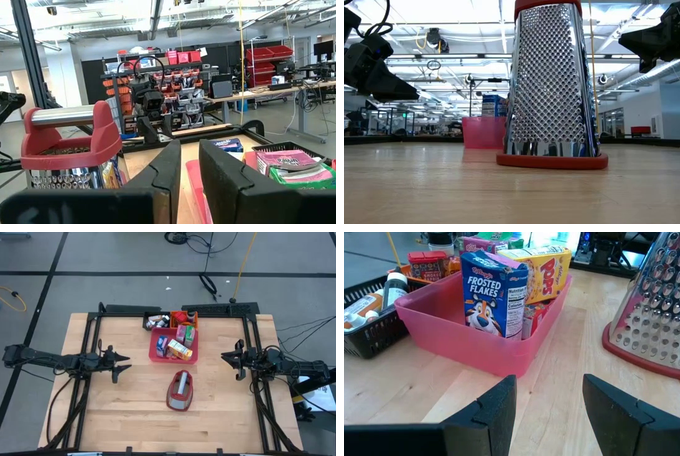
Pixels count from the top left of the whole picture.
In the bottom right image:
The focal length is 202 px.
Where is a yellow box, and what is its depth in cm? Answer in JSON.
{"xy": [540, 269], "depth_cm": 30.2}
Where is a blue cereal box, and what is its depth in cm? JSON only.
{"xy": [494, 294], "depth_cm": 23.5}
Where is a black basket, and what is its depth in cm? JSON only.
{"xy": [366, 334], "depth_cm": 24.0}
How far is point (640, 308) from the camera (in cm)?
27.2
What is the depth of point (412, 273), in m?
0.36
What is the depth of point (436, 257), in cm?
36.0
